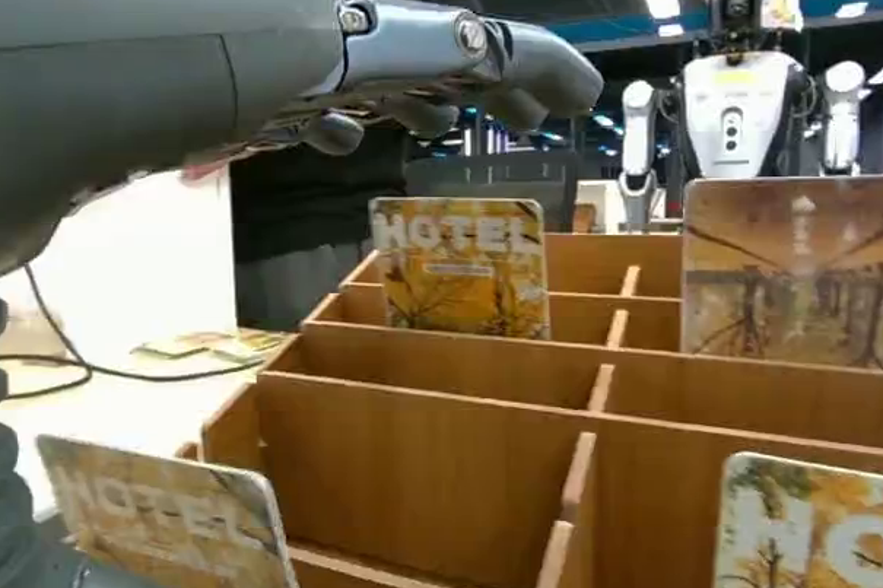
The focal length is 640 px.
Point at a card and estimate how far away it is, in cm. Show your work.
Position in the image: (459, 285)
Edges: (377, 269), (546, 269)
Apparent size = 546 - 377 = 169 px
Actual size ≈ 5.1 cm
Depth = focal length · actual size / apparent size = 640 · 5.1 / 169 = 19.3 cm
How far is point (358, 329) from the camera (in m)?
0.19
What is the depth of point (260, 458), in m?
0.18
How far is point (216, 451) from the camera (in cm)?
16.9
